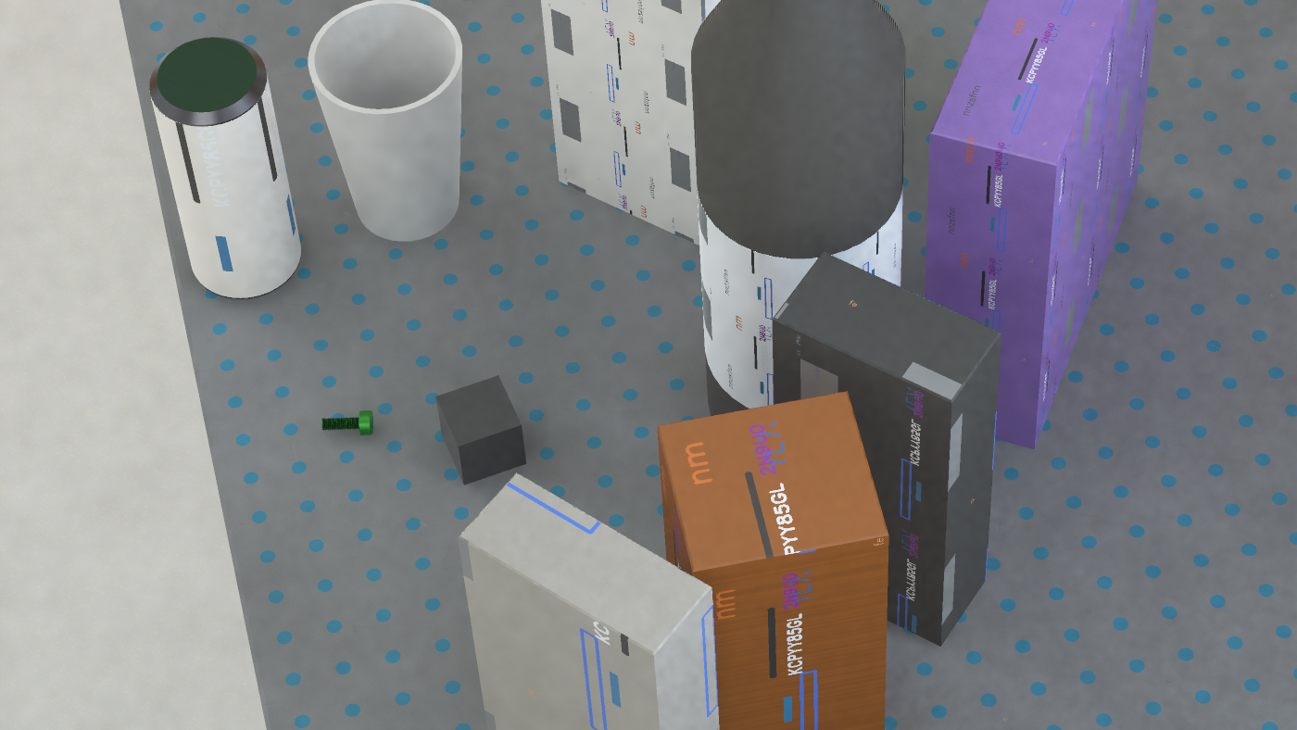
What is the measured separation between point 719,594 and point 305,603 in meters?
0.276

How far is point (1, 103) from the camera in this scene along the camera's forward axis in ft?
8.848

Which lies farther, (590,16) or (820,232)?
(590,16)

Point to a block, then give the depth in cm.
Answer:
(481, 430), 155.0 cm

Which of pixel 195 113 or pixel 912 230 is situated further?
pixel 912 230

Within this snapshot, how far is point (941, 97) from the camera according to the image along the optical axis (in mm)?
1698

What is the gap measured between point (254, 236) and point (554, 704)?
329 millimetres

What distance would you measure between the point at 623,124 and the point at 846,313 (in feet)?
0.833

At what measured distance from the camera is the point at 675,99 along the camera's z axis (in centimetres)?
157.0

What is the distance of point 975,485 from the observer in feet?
4.740

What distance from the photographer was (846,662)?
1385mm

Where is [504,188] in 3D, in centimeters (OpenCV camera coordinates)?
(-7.0, -8.6, 167.5)

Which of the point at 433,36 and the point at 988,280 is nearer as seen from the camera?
the point at 988,280

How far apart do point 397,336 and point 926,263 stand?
0.275 m

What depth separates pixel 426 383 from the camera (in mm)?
1605

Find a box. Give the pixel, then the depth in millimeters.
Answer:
(904, 424), 1392 millimeters

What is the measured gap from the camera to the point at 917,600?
58.58 inches

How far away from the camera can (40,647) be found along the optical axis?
2.391 meters

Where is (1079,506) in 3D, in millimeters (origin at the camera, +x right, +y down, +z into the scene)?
(194, 64, 1548)
